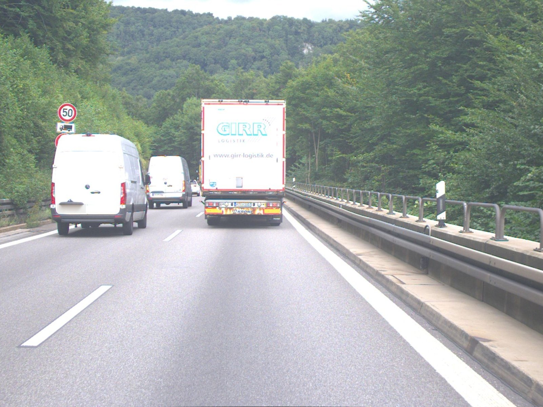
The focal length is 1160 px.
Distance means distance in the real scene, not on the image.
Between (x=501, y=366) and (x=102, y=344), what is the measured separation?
12.5ft

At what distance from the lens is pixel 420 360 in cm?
1006

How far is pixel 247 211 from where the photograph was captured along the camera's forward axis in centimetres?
3470

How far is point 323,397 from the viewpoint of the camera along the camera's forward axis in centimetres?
832

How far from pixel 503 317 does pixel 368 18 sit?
225 ft

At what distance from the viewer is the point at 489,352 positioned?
988 cm

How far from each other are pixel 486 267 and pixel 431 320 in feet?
3.12

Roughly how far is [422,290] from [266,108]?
20048mm

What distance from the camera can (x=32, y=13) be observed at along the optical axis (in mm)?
76974

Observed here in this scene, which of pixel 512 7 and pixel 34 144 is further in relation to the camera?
pixel 512 7

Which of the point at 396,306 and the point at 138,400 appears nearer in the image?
the point at 138,400

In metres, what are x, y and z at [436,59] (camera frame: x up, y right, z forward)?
(7.06, 8.15, 57.42)

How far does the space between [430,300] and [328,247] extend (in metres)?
12.7

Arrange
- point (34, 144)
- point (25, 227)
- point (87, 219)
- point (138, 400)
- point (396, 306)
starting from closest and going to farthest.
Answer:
point (138, 400), point (396, 306), point (87, 219), point (25, 227), point (34, 144)

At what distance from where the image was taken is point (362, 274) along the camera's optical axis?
19029 mm

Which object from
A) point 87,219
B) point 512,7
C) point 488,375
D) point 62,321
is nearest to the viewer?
point 488,375

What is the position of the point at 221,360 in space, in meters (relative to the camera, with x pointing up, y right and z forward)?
(-1.34, -0.42, 9.95)

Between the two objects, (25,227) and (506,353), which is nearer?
(506,353)

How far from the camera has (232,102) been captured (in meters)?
34.3

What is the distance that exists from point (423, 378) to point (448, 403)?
92 cm

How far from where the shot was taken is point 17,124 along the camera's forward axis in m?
37.7

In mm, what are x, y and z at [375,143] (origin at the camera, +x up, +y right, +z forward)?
(3773, 6558, 73433)

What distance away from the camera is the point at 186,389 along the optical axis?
28.1 feet
